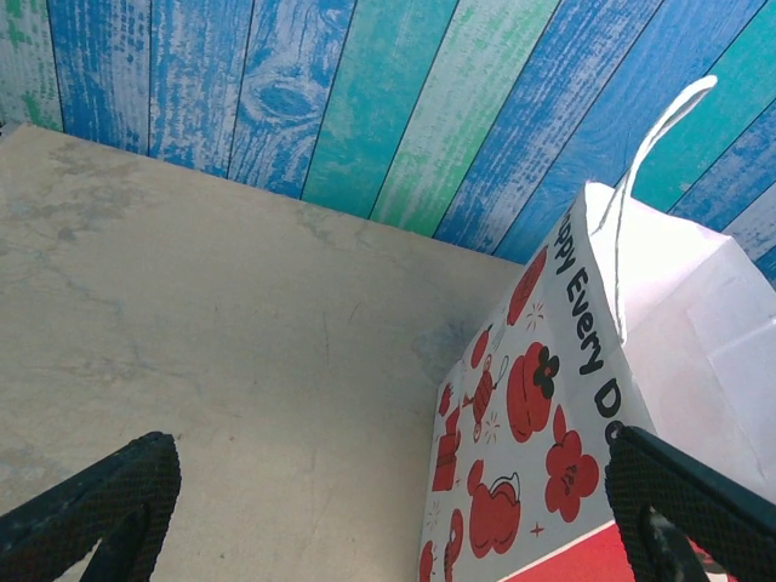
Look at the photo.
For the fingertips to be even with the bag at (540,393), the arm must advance 13.6 cm.
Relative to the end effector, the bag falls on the right.
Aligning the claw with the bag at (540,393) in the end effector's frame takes 8.1 cm right and 9.5 cm down.
